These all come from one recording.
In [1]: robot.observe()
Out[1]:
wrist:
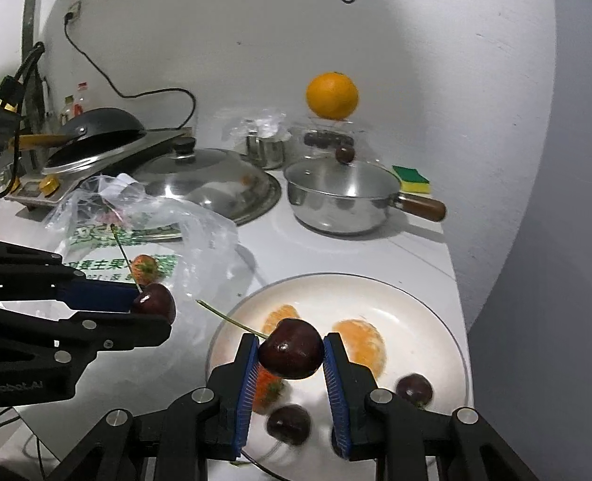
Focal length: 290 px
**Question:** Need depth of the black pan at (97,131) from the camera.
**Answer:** 52.9 cm.

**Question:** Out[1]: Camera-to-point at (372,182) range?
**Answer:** 41.3 cm.

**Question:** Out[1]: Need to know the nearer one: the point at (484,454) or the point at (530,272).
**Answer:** The point at (484,454).

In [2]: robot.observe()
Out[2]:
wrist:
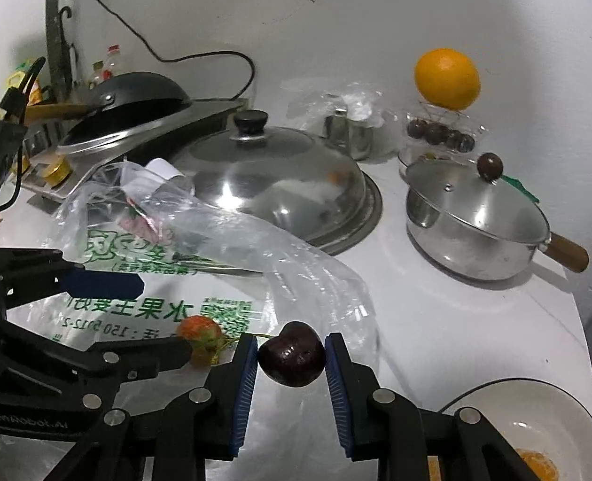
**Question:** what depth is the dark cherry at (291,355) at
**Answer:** 10.7 cm.

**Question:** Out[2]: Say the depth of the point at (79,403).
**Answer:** 6.7 cm.

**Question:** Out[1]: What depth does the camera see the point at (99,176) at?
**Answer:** 34.2 cm.

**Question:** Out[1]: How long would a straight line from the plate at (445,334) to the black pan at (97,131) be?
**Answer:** 74.7 cm.

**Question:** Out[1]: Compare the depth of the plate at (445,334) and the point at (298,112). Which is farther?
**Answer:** The point at (298,112).

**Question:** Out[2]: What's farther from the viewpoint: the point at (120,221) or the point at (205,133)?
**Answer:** The point at (205,133).

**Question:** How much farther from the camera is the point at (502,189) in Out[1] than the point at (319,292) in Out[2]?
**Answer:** 39.1 cm.

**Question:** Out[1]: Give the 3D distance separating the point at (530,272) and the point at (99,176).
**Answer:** 66.1 cm.

